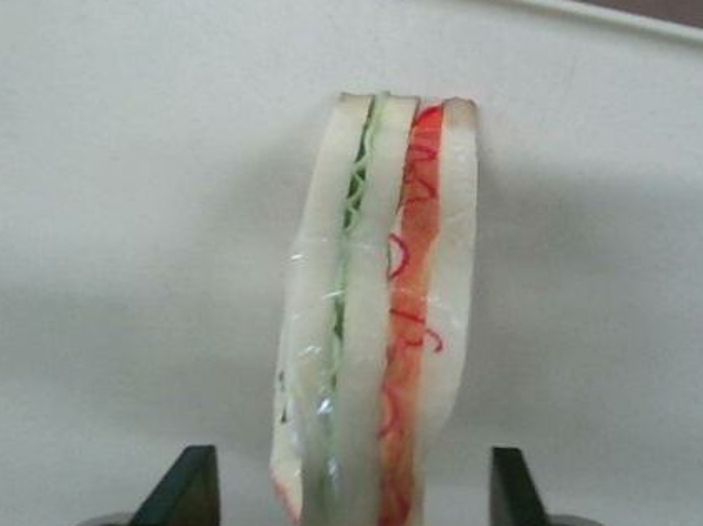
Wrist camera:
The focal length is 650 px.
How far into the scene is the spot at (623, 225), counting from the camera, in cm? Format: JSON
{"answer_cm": 22.7}
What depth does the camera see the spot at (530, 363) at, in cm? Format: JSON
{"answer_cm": 24.6}
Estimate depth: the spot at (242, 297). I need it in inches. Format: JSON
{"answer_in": 9.6}
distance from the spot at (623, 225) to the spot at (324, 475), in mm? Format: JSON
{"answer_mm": 139}
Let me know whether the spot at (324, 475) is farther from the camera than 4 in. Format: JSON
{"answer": true}
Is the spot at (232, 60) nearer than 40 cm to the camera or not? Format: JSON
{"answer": true}
